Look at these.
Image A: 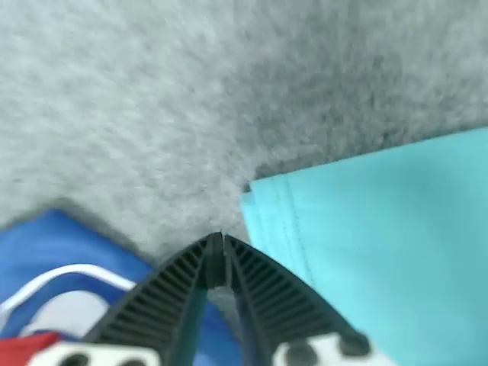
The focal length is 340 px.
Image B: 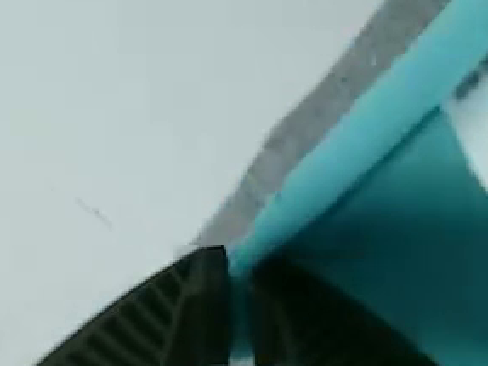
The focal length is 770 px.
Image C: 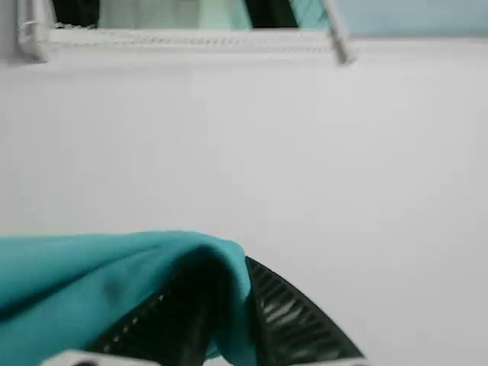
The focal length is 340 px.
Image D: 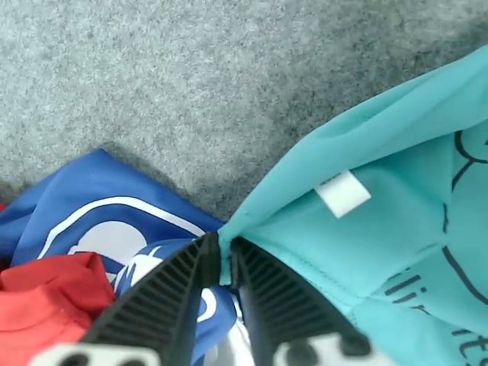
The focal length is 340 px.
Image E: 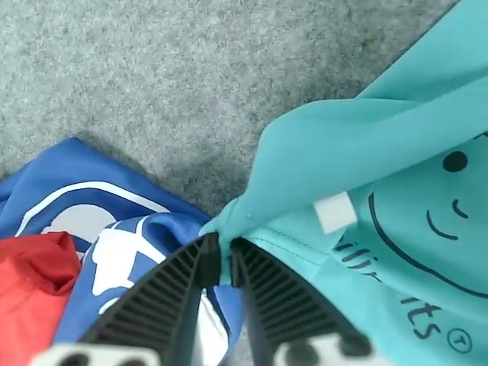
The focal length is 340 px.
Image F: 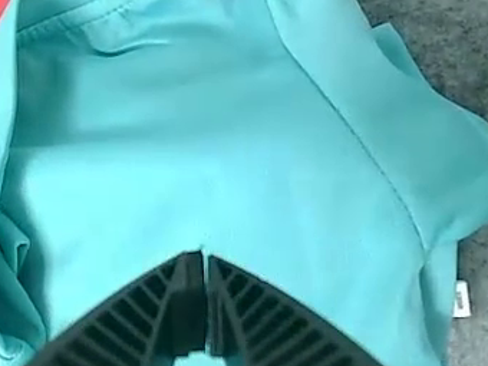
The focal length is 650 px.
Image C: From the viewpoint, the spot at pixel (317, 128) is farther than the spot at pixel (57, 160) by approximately 8.8 cm.
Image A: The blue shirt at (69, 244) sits 18.9 cm from the camera.
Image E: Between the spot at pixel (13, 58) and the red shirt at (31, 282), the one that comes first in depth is the red shirt at (31, 282).
